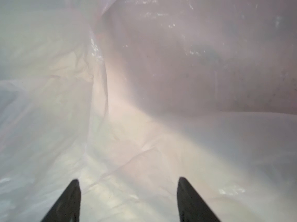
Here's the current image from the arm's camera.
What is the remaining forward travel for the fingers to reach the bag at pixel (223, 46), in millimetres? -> Roughly 123 mm.
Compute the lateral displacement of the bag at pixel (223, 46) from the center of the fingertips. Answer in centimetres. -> My estimate is 10.5 cm right.
